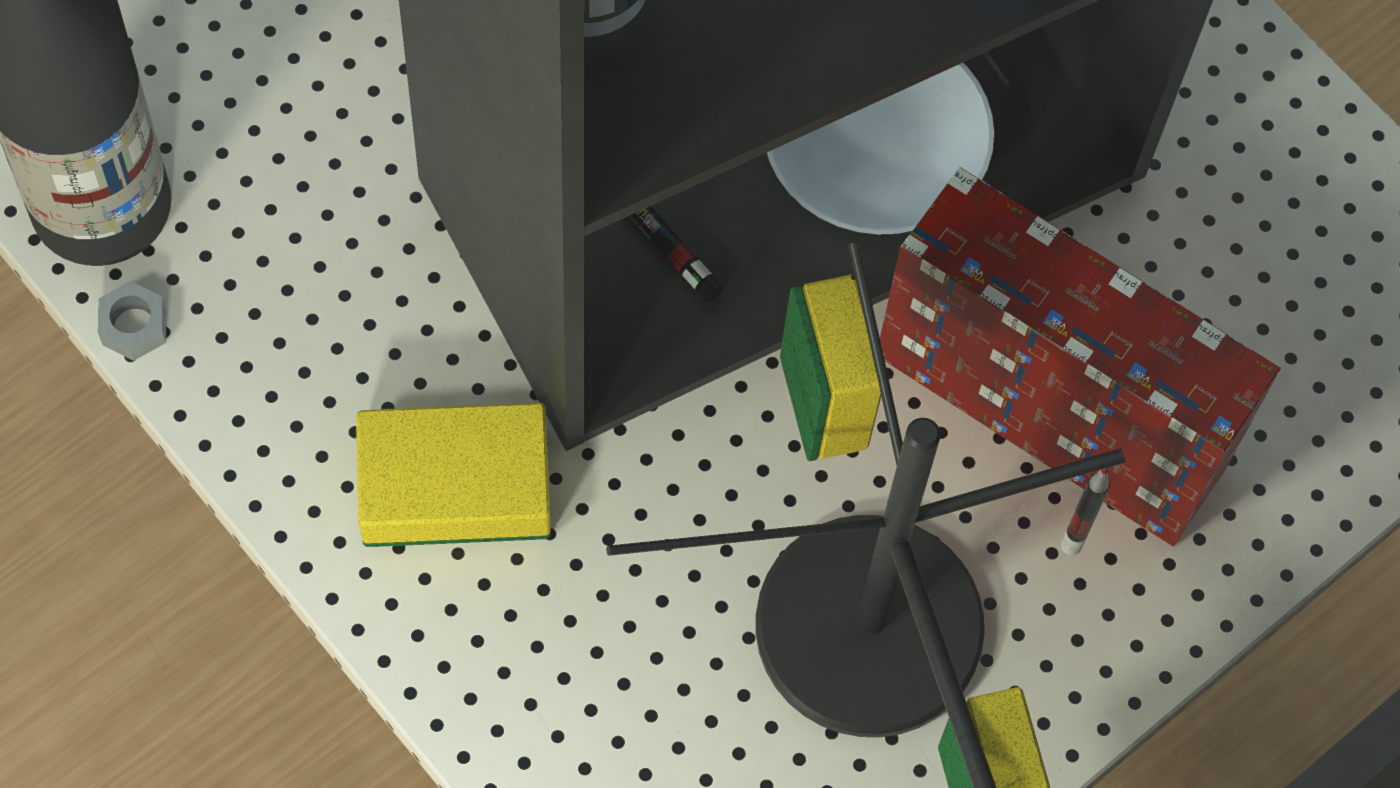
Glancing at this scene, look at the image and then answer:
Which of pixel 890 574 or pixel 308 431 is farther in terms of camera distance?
pixel 308 431

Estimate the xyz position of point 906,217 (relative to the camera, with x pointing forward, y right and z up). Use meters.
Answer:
(1.940, 0.127, 0.109)

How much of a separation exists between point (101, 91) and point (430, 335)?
0.28 meters

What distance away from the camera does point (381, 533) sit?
72.96 inches

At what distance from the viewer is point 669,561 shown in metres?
1.88

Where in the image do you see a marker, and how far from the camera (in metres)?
(1085,513), 1.747 metres

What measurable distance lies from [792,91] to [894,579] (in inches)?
11.45

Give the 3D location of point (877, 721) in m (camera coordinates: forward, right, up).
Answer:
(1.832, 0.103, -0.191)

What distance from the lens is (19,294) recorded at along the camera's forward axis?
259.9 centimetres

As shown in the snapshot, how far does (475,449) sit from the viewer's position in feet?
6.09

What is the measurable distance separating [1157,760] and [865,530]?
2.282ft

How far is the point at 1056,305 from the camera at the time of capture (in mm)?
1772

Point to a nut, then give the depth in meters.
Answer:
(126, 302), 1.916 meters

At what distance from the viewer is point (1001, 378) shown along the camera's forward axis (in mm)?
1845

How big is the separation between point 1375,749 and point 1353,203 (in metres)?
0.76

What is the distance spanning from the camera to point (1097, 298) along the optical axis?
1.77m

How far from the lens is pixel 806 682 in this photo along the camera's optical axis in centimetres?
183.9

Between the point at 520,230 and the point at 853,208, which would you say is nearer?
the point at 520,230
